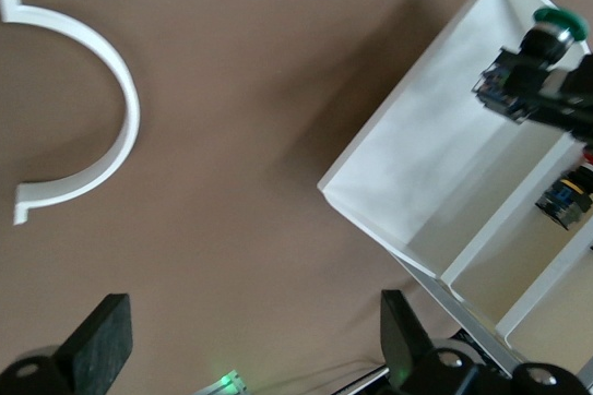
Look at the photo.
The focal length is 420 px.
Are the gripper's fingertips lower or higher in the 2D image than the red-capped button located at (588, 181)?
lower
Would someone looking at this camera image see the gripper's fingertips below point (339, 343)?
no
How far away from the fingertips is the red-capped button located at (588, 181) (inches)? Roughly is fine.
16 inches
